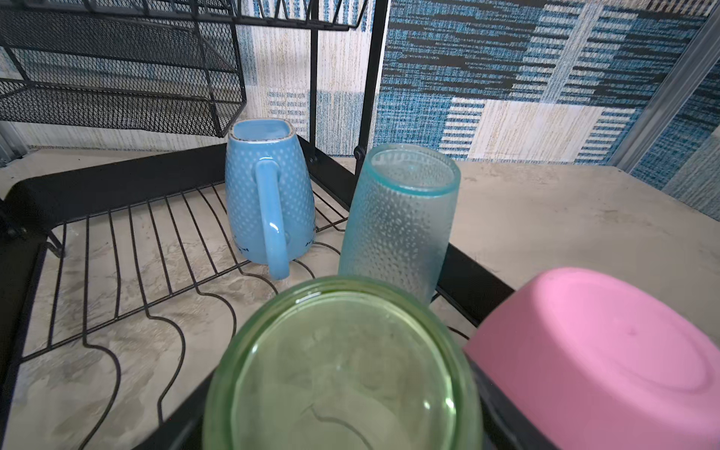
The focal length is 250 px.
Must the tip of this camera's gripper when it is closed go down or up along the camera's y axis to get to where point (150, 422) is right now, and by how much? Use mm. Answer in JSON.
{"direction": "down", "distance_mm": 60}

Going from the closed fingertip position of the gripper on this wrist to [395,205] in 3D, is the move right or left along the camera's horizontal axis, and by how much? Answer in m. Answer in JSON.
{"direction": "right", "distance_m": 0.026}

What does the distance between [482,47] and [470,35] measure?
0.030 metres

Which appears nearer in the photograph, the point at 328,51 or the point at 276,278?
the point at 276,278

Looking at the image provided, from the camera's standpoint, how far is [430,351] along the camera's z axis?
0.229 feet

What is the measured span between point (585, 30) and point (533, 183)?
0.822ft

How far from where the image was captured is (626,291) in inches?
3.98

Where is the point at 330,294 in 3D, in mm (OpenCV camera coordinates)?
(-6, 22, 78)

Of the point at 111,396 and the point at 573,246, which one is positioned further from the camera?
the point at 573,246

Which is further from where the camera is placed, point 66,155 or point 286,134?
point 66,155

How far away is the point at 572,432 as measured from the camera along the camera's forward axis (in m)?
0.086

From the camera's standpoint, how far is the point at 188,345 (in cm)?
17.8

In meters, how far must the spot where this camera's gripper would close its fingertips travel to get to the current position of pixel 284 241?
0.106

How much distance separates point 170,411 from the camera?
0.150 meters

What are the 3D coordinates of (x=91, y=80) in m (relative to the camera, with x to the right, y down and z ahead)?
(-0.395, -0.199, 0.387)

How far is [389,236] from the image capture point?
14.7 centimetres

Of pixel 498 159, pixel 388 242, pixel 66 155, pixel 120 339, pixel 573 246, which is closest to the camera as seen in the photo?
pixel 388 242

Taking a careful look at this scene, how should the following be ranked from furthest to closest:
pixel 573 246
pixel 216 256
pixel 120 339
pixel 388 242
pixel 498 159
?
pixel 498 159 → pixel 573 246 → pixel 216 256 → pixel 120 339 → pixel 388 242

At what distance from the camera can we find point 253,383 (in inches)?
2.48

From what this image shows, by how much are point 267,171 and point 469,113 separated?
450 mm

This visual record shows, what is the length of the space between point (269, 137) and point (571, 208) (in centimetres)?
46.3

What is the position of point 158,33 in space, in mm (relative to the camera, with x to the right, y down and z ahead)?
(-273, -250, 362)

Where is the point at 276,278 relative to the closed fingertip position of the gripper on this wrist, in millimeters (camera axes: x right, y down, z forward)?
(-54, -8, 95)

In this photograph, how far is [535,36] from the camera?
1.396 ft

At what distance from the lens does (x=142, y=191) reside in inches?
11.41

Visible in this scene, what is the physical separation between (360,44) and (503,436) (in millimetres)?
469

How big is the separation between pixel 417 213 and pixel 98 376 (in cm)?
22.0
